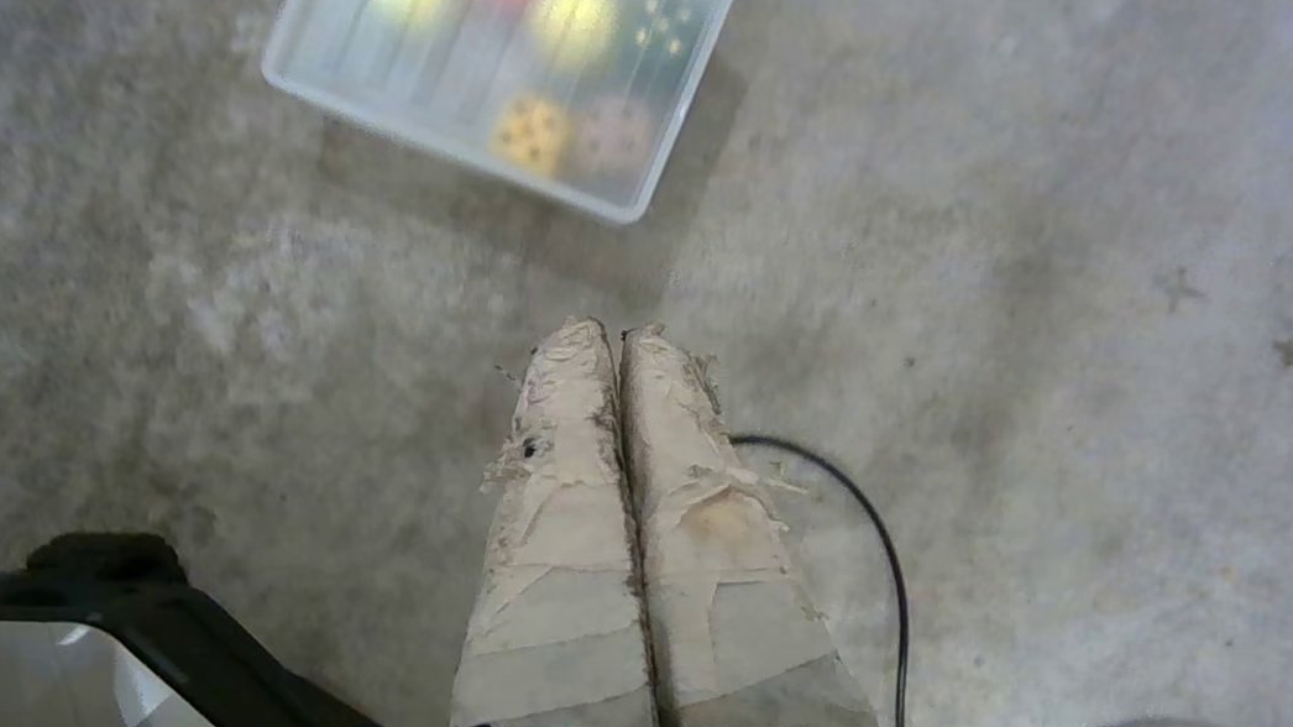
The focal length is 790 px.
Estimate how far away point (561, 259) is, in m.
0.567
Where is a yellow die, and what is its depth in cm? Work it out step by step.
Pixel: (534, 132)
Edges: (500, 116), (566, 149)
Size in pixels = √((566 − 500)² + (149 − 116)²) = 74 px
True size ≈ 4.9 cm
Depth = focal length × true size / size in pixels = 790 × 4.9 / 74 = 52.3 cm
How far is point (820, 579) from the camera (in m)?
0.557
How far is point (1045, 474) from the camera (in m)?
0.551
